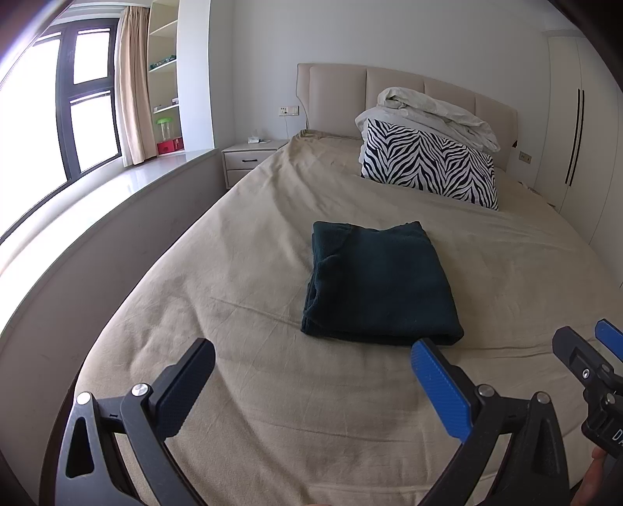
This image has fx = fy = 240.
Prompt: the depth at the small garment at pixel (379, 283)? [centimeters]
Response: I'd say 34.9 centimeters.

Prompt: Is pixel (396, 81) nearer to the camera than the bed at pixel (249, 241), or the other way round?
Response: That's the bed at pixel (249, 241).

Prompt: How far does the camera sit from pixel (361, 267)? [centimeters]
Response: I'd estimate 37.6 centimeters.

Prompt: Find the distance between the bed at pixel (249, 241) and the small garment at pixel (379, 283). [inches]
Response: I'd say 11.0 inches.

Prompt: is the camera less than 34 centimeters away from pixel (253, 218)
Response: no

